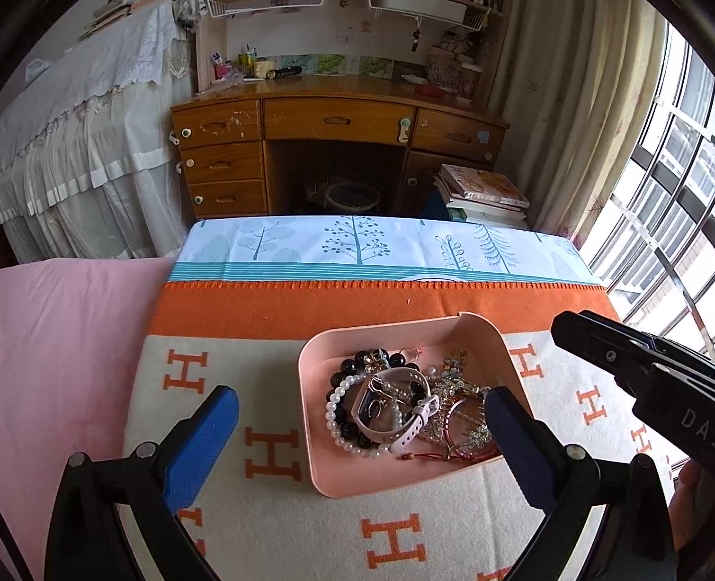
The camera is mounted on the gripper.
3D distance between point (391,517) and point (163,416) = 0.213 m.
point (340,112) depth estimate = 0.806 m.
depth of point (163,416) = 0.203 m.
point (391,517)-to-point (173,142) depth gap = 0.691 m.
